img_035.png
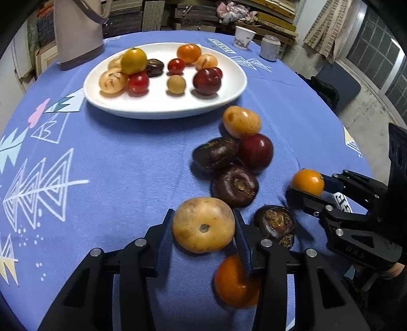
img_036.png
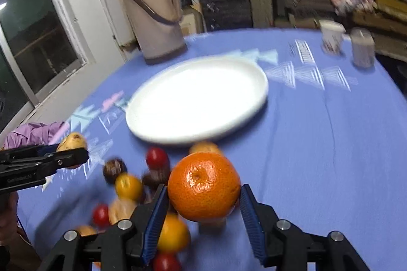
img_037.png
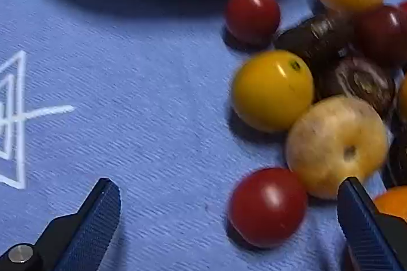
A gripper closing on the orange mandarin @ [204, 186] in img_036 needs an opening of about 1.8 inches.
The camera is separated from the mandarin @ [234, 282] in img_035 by 3.1 inches.
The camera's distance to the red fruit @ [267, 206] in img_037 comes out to 4.9 inches.
